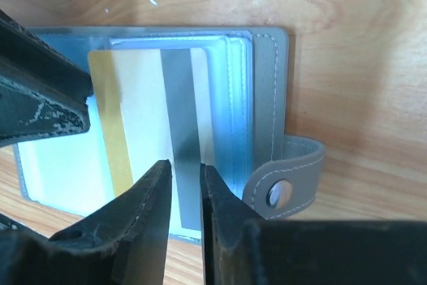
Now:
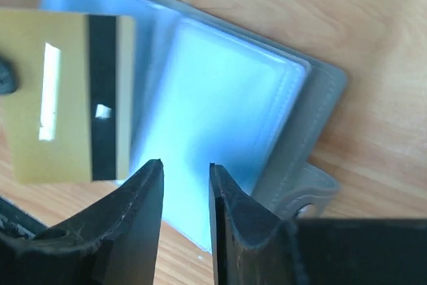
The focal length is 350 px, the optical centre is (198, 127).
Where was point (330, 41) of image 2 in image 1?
[318, 24]
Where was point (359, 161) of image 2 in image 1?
[367, 154]
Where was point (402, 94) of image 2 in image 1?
[408, 75]
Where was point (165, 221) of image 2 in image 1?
[172, 231]
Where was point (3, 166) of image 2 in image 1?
[8, 189]
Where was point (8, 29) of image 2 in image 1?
moved
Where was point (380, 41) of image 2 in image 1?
[375, 16]
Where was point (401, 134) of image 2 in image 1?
[412, 120]
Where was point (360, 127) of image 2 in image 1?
[364, 117]
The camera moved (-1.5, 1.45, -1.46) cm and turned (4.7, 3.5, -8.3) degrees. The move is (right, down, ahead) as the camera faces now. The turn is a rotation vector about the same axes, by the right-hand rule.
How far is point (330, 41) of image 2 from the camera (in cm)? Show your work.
Same point in image 1: (318, 24)
Lens distortion: small
Corrected for the turn = (318, 24) rotated by (-4.7, -3.5, 8.3) degrees = (304, 72)
Shift in y = 72 - 41 = 31 px
Pixels from centre = 72 - 127 = -55 px
Depth = (focal length * move down - pixels from centre * move ahead) / shift = (350 * 1.45 - (-55) * (-1.46)) / 31 = (507.5 - 80.3) / 31 = 427.2 / 31 = 13.8 cm
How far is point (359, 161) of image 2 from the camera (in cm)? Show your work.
Same point in image 1: (367, 154)
Lens distortion: small
Corrected for the turn = (367, 154) rotated by (-4.7, -3.5, 8.3) degrees = (336, 204)
Shift in y = 204 - 161 = 43 px
Pixels from centre = 204 - 127 = 77 px
Depth = (focal length * move down - pixels from centre * move ahead) / shift = (350 * 1.45 - 77 * (-1.46)) / 43 = (507.5 - (-112.42)) / 43 = 619.92 / 43 = 14.4 cm
